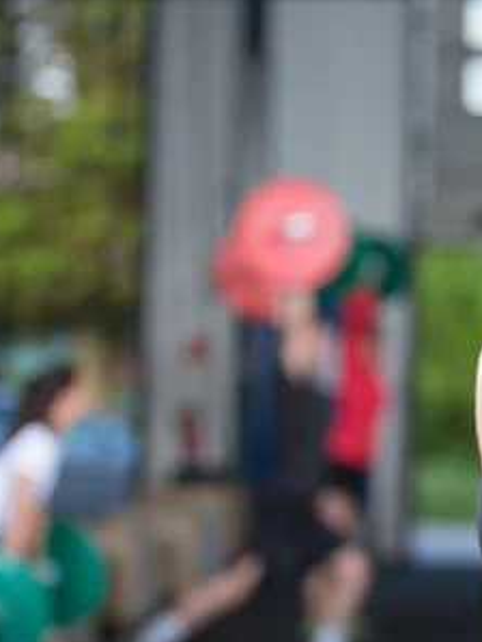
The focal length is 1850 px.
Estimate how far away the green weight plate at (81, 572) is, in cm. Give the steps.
Edges: (62, 520), (74, 623)
Real size ≈ 30.9 cm
Size in pixels = √((74 − 62)² + (623 − 520)²) = 104 px
Distance = focal length × real size ÷ size in pixels = 1850 × 30.9 ÷ 104 = 549.7 cm
